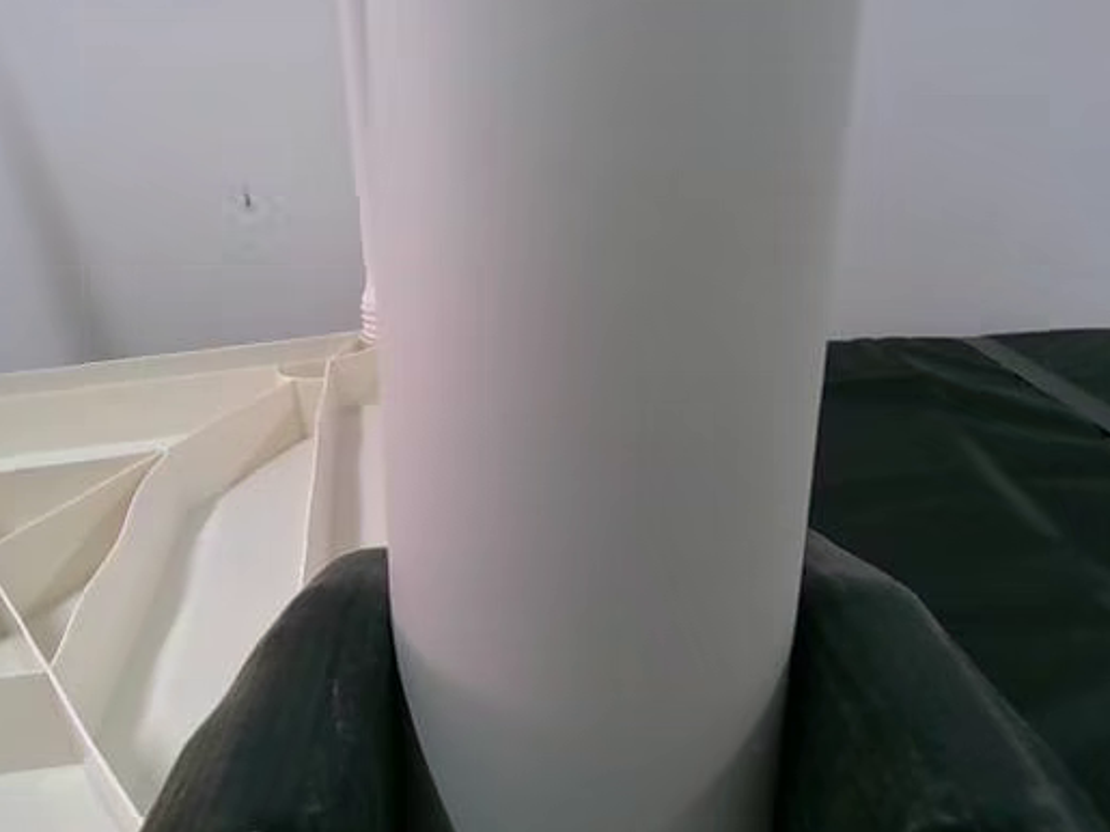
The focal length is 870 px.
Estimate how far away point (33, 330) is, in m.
0.57
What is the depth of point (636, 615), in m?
0.06
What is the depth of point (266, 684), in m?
0.07
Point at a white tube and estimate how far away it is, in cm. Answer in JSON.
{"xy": [606, 162], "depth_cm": 5.6}
